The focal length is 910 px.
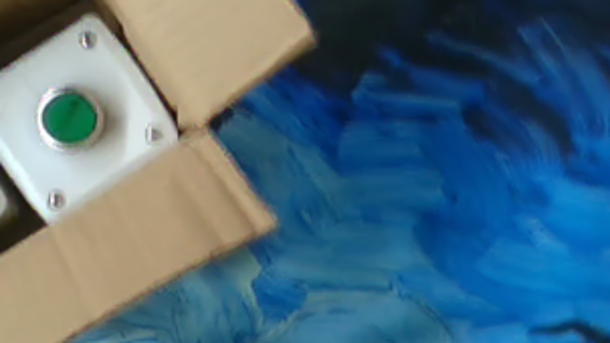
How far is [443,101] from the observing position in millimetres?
501

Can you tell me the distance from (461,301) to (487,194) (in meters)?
0.059

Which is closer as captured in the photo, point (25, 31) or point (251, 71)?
point (251, 71)

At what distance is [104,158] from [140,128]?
2.1 cm

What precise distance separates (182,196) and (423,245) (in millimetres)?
213

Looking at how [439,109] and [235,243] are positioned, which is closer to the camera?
[235,243]

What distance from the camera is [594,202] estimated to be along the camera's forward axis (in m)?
0.507

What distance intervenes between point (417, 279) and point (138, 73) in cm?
19.1

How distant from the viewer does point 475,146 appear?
501 millimetres

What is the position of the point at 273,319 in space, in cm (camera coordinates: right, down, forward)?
(-1.7, 7.8, 48.2)

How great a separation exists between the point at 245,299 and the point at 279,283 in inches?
0.79

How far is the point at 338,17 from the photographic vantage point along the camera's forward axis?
497mm

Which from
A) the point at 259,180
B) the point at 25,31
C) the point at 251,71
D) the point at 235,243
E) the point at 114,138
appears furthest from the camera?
the point at 259,180

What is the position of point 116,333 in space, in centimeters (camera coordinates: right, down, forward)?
(-9.9, 8.5, 47.1)

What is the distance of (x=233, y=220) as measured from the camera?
0.303m

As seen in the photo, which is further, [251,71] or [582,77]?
[582,77]

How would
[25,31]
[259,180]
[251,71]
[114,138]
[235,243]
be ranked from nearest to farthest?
[235,243] → [251,71] → [114,138] → [25,31] → [259,180]

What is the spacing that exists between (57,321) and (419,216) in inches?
9.47

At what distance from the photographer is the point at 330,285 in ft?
1.597

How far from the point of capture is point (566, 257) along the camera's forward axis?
0.503 metres

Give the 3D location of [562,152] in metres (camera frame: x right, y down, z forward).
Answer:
(0.137, -0.010, 0.507)

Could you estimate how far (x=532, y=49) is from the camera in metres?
0.509

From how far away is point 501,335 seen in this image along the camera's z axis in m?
0.496
